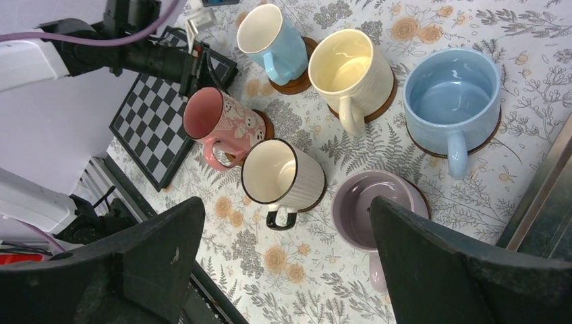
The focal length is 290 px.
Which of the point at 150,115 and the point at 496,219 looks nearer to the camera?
the point at 496,219

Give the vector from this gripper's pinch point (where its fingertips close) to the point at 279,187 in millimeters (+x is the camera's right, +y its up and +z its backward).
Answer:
(-13, -15, -297)

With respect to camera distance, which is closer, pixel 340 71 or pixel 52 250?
pixel 340 71

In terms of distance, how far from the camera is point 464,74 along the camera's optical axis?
34.4 centimetres

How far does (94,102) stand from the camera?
2.540 ft

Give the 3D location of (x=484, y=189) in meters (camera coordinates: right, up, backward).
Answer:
(0.236, -0.029, -0.348)

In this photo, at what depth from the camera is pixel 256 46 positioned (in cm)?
45.9

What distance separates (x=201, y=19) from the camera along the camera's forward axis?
46.0 centimetres

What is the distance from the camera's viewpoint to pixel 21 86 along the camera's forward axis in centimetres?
39.0

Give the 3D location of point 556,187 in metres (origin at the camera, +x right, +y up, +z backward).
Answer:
(0.291, -0.024, -0.314)

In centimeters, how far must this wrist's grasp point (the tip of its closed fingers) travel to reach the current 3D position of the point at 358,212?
27.0

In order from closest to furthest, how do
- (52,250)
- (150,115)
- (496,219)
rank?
(496,219) → (150,115) → (52,250)

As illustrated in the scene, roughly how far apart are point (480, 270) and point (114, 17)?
1.724ft

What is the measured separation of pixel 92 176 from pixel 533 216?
3.132 feet

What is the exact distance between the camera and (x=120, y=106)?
0.826 m

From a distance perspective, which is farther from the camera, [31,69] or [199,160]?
[199,160]

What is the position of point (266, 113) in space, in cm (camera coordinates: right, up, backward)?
(-4.1, 9.8, -54.5)

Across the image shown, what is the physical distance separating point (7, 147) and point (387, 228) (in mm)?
914

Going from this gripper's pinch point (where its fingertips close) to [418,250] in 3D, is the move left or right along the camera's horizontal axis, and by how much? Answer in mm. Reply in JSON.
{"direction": "right", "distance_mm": 43}

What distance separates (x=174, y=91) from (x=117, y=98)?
25.8 centimetres

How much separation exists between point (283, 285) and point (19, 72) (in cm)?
46.8

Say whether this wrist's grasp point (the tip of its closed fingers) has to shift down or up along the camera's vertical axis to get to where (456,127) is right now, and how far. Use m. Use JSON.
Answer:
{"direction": "up", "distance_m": 0.056}

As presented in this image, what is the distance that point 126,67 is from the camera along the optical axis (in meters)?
0.473

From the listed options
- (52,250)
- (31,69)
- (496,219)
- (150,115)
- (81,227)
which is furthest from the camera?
(52,250)

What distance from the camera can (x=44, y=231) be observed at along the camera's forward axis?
0.533 meters

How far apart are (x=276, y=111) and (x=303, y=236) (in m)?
0.230

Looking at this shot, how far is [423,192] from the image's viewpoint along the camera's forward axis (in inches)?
14.97
